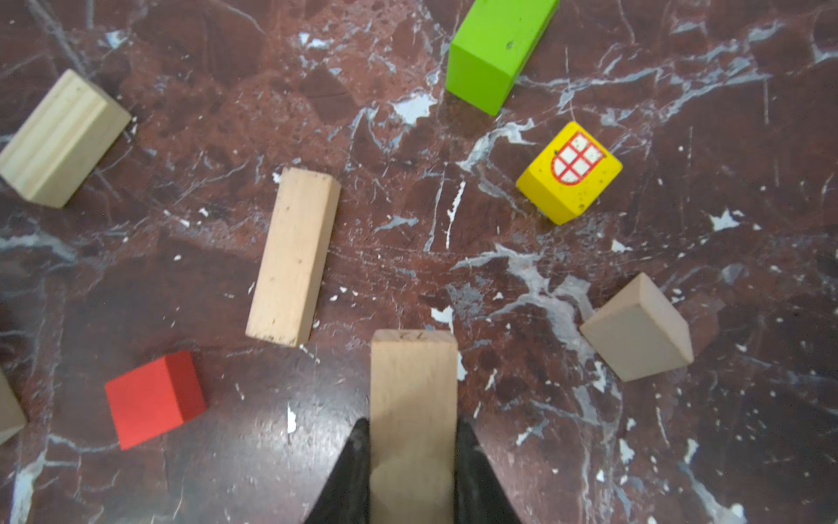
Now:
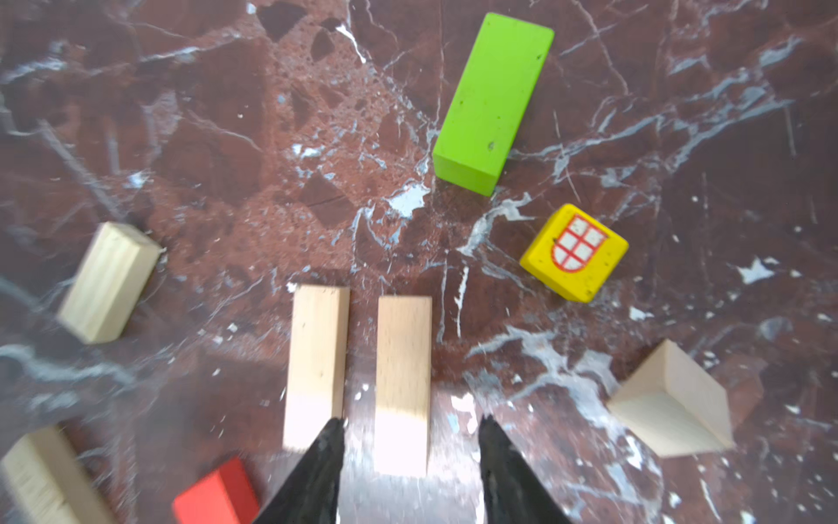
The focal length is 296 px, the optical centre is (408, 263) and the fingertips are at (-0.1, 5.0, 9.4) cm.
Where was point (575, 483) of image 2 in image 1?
[542, 402]
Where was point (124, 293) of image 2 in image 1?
[80, 152]
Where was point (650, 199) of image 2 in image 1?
[642, 143]
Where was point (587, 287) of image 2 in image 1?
[581, 200]
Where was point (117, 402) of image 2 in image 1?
[49, 280]
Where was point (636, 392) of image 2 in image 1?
[610, 312]
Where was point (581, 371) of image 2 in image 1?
[560, 294]
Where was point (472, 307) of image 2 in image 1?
[464, 221]
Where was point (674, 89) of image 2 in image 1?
[675, 47]
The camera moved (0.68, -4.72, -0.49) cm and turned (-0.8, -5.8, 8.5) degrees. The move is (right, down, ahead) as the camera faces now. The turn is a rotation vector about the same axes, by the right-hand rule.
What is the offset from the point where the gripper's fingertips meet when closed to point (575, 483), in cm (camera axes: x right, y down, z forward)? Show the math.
Match in image 1: (542, 402)
Lens distortion: small
Without the rotation = (542, 402) rotated by (0.8, 5.8, -8.5) degrees = (599, 380)
Shift in y = 380 - 483 = -103 px
Pixels from centre = 380 - 263 = 117 px
Depth = (focal length * move down - pixels from centre * move ahead) / shift = (296 * (-4.72) - 117 * (-0.49)) / (-103) = (-1397.12 - (-57.33)) / (-103) = -1339.79 / (-103) = 13.0 cm
Right of the camera ≈ 7.4 cm
Down from the camera ≈ 9.1 cm
From the fingertips = (right, down, depth) - fingertips = (7.4, 9.1, 13.0) - (-0.1, 5.0, 9.4) = (7.5, 4.1, 3.6) cm
Between the fingers? no
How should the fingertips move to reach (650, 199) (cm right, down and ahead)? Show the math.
Match in image 1: (642, 143)
Lens distortion: small
Without the rotation = (642, 143) rotated by (0.8, 5.8, -8.5) degrees = (673, 88)
Shift in y = 88 - 199 = -111 px
Pixels from centre = 88 - 263 = -175 px
Depth = (focal length * move down - pixels from centre * move ahead) / shift = (296 * (-4.72) - (-175) * (-0.49)) / (-111) = (-1397.12 - 85.75) / (-111) = -1482.87 / (-111) = 13.4 cm
Right of the camera ≈ 11.1 cm
Down from the camera ≈ -2.7 cm
From the fingertips = (right, down, depth) - fingertips = (11.1, -2.7, 13.4) - (-0.1, 5.0, 9.4) = (11.2, -7.7, 4.0) cm
Between the fingers? no
